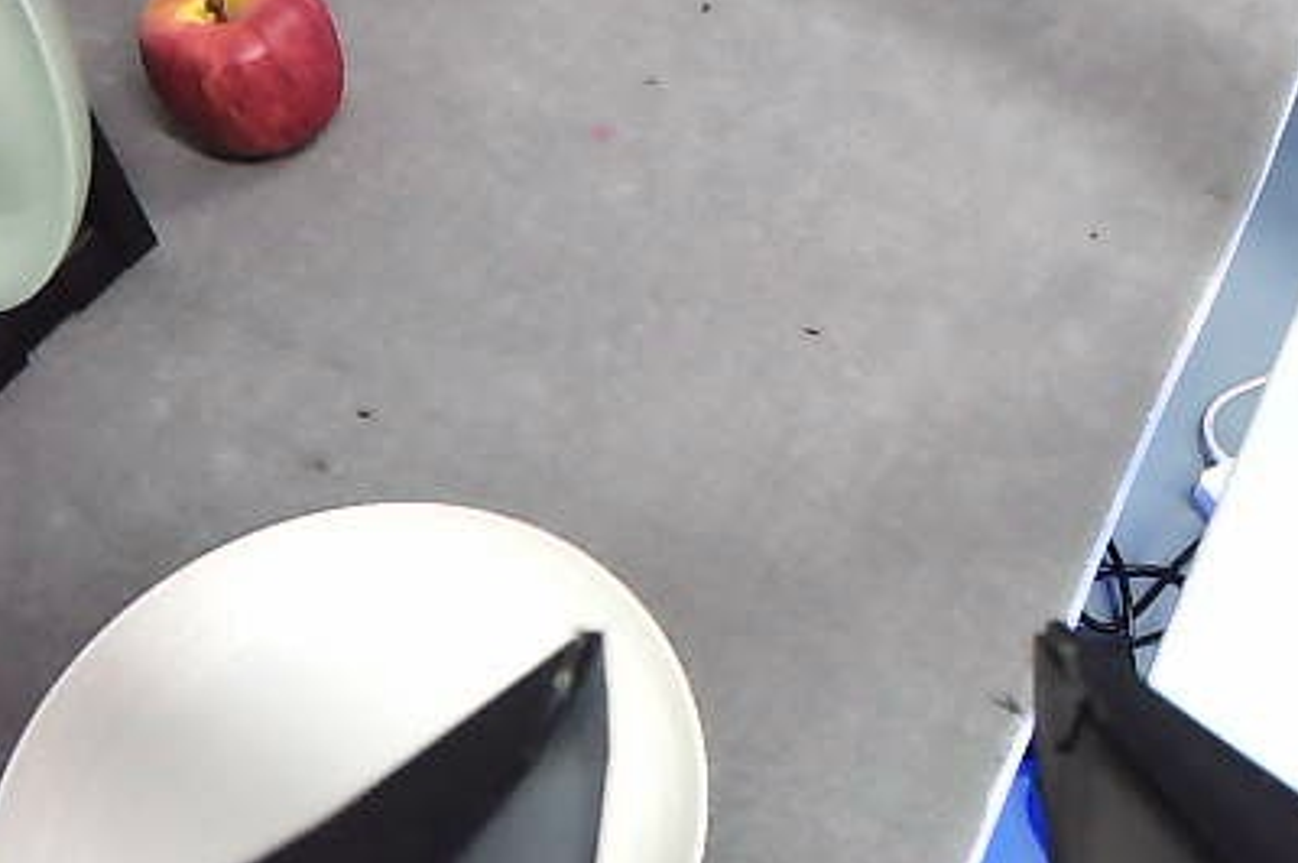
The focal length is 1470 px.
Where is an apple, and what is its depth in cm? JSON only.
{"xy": [238, 34], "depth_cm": 55.1}
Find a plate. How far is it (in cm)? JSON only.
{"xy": [283, 669], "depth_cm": 46.5}
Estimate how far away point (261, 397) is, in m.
0.531
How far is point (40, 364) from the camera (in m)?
0.535
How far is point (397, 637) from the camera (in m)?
0.474
